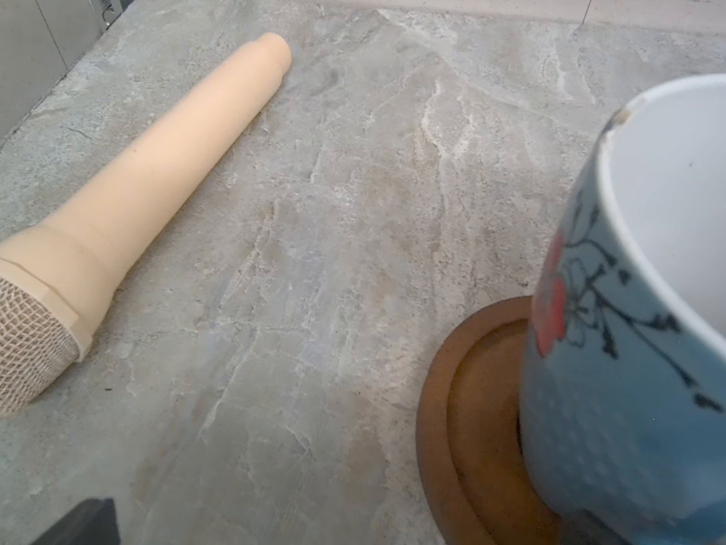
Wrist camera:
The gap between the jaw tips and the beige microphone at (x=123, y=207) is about 15 cm.
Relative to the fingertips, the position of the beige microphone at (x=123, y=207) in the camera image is higher.
